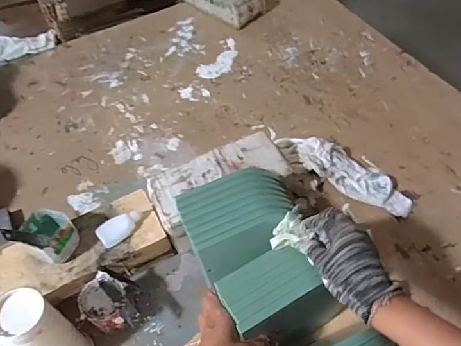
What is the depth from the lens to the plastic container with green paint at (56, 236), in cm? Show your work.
Edges: (20, 230), (78, 230)
Actual size parallel to the image plane ≈ 8.6 cm
Size in the image = 78 − 20 = 58 px
Focal length ≈ 410 px
Depth = focal length × actual size / size in the image = 410 × 8.6 / 58 = 60.8 cm
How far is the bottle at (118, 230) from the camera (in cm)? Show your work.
Edges: (99, 241), (141, 212)
Actual size parallel to the image plane ≈ 7.8 cm
Size in the image = √((141 − 99)² + (241 − 212)²) = 51 px
Depth = focal length × actual size / size in the image = 410 × 7.8 / 51 = 62.7 cm
